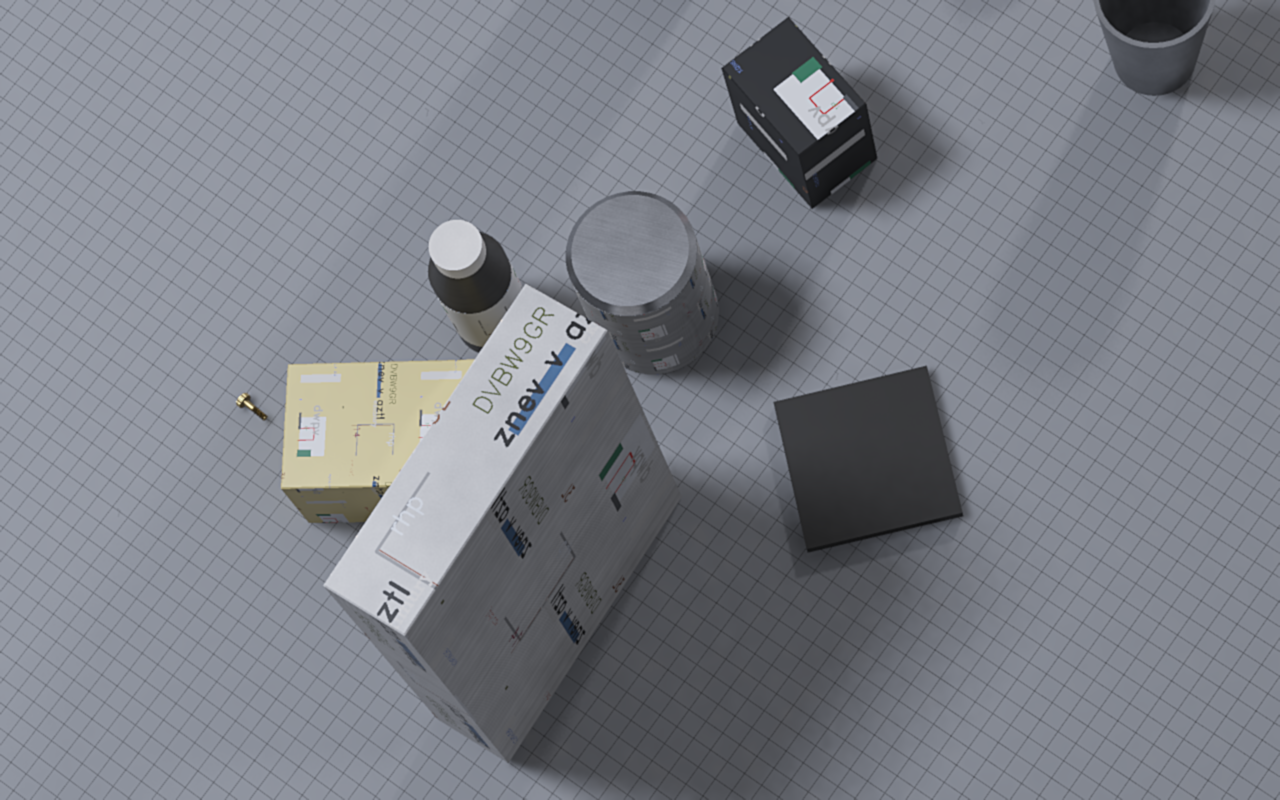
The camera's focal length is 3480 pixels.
What is the true 3D distance from the can at <643, 280> to the bolt at <250, 406>? They're about 0.27 m apart.
In the actual world, the box at <510, 525> is how far from the spot at <347, 235>? Around 0.38 m.
4 m — is the spot at <313, 400> closer than that to the camera? Answer yes or no. yes
I want to know how far the bolt at <250, 406> is from the camera. Maybe 2.04 m.
